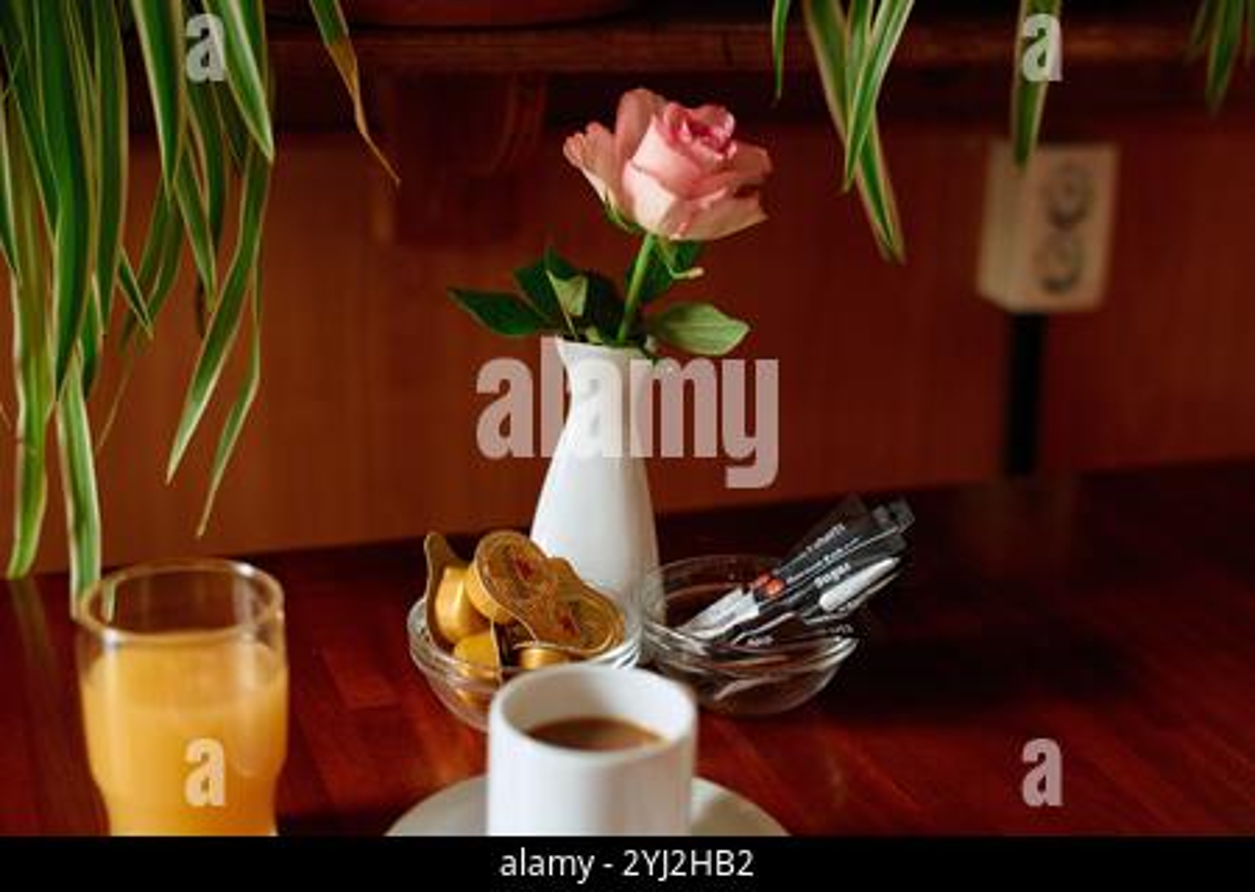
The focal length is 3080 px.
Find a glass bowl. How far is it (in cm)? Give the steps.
Location: (486, 681)
Edges: (425, 673), (640, 648)
Size in pixels = √((640 − 425)² + (673 − 648)²) = 216 px
Actual size ≈ 9.0 cm
Depth = focal length × actual size / size in pixels = 3080 × 9.0 / 216 = 128.3 cm
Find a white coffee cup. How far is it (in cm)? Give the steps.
Location: (589, 773)
Edges: (489, 762), (695, 748)
Size in pixels = √((695 − 489)² + (762 − 748)²) = 206 px
Actual size ≈ 7.5 cm
Depth = focal length × actual size / size in pixels = 3080 × 7.5 / 206 = 112.1 cm
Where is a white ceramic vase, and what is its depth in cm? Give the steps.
Location: (601, 475)
Edges: (598, 347), (606, 592)
Size in pixels = √((606 − 598)² + (592 − 347)²) = 245 px
Actual size ≈ 10.7 cm
Depth = focal length × actual size / size in pixels = 3080 × 10.7 / 245 = 134.5 cm
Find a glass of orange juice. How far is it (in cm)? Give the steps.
Location: (185, 698)
Edges: (177, 561), (193, 834)
Size in pixels = √((193 − 177)² + (834 − 561)²) = 273 px
Actual size ≈ 10.3 cm
Depth = focal length × actual size / size in pixels = 3080 × 10.3 / 273 = 116.2 cm
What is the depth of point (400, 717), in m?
1.32
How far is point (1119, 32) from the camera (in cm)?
157.6
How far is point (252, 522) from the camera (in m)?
1.76
